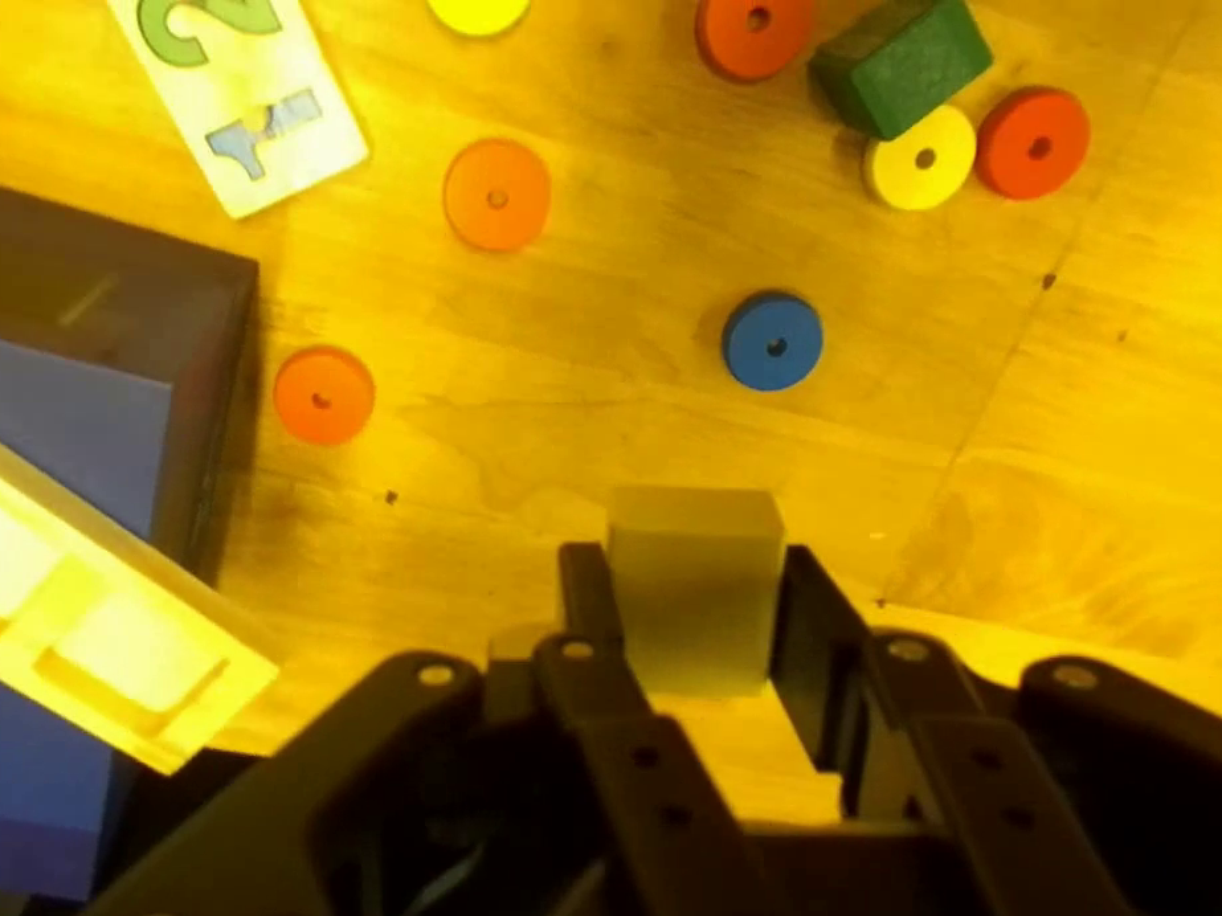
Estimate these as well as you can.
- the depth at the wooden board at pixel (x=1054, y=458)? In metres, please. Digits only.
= 0.40
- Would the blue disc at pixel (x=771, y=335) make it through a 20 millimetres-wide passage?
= No
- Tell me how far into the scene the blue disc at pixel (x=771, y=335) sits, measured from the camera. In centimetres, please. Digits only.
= 36
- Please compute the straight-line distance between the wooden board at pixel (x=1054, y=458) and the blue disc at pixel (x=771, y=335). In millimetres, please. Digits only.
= 143
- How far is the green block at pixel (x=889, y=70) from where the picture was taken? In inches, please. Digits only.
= 12
